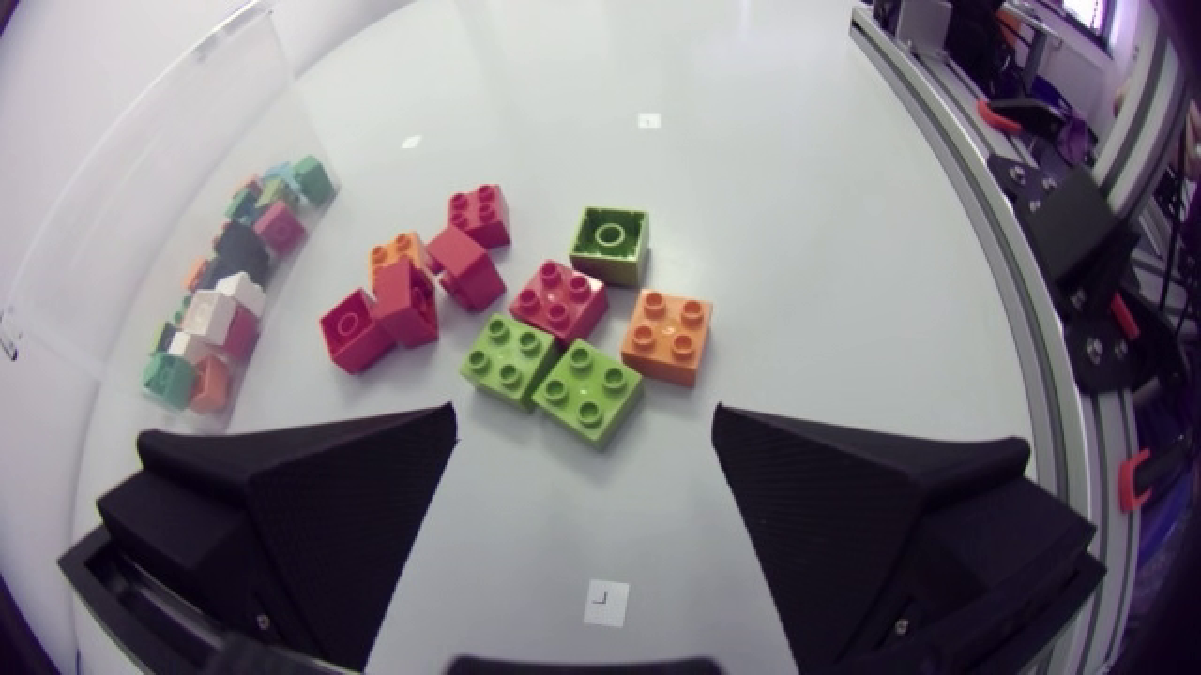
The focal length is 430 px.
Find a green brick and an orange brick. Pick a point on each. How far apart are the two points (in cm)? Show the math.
Green brick: pixel (590, 392), depth ≈ 16.0 cm
Orange brick: pixel (668, 319), depth ≈ 17.1 cm
Difference across the image ≈ 4.2 cm
Depth difference = 17.1 - 16.0 = 1.1 cm
Distance = √(difference across the image² + depth difference²) = √(4.2² + 1.1²) = 4.3 cm
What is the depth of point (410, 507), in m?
0.077
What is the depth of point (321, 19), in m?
0.616
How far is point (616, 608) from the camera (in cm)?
13.0
